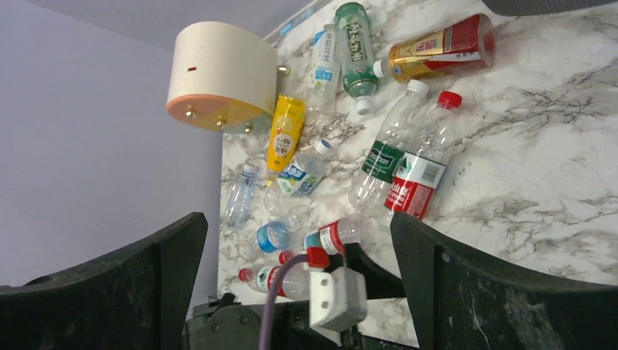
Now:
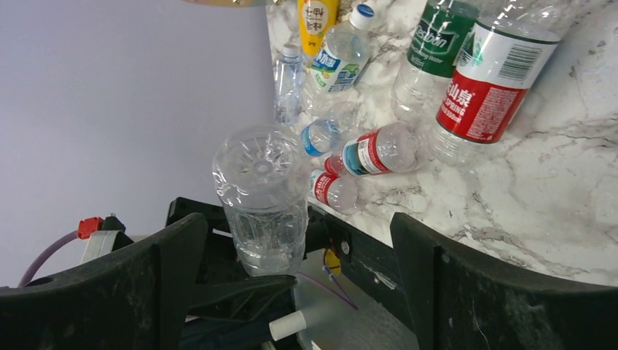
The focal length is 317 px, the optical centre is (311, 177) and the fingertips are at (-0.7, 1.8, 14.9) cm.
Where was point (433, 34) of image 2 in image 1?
[381, 157]
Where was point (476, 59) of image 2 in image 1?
[409, 169]
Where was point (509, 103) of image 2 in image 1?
[427, 195]
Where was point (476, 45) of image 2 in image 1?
[408, 163]
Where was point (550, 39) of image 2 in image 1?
[443, 163]
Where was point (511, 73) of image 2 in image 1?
[427, 178]
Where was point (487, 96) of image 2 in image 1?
[416, 190]
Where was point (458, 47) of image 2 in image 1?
[394, 165]
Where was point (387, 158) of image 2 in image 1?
[346, 239]
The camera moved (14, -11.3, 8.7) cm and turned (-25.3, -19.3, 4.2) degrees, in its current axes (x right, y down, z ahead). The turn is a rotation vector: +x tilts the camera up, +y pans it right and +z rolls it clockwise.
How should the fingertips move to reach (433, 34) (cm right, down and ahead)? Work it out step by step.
In image 1: (381, 157)
Lens distortion: small
Without the rotation = (381, 157) rotated by (25.3, 19.3, -4.2) degrees = (524, -29)
Disparity in x = 524 − 433 = 91 px
Pixels from centre = 524 − 311 = 213 px
Depth = (focal length × move right − pixels from centre × move ahead) / disparity = (317 × 14 − 213 × 8.7) / 91 = (4438 − 1853.1) / 91 = 2584.9 / 91 = 28.4 cm
Right of the camera ≈ 11.1 cm
Down from the camera ≈ -13.0 cm
From the fingertips = (right, down, depth) − fingertips = (11.1, -13.0, 28.4) − (-0.7, 1.8, 14.9) = (11.8, -14.8, 13.5) cm
If I closed now, would that point be between the fingertips? no
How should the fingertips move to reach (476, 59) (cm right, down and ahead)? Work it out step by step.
In image 1: (409, 169)
Lens distortion: small
Without the rotation = (409, 169) rotated by (25.3, 19.3, -4.2) degrees = (566, -18)
Disparity in x = 566 − 476 = 90 px
Pixels from centre = 566 − 311 = 255 px
Depth = (focal length × move right − pixels from centre × move ahead) / disparity = (317 × 14 − 255 × 8.7) / 90 = (4438 − 2218.5) / 90 = 2219.5 / 90 = 24.7 cm
Right of the camera ≈ 13.0 cm
Down from the camera ≈ -9.3 cm
From the fingertips = (right, down, depth) − fingertips = (13.0, -9.3, 24.7) − (-0.7, 1.8, 14.9) = (13.7, -11.1, 9.8) cm
If I closed now, would that point be between the fingertips? no
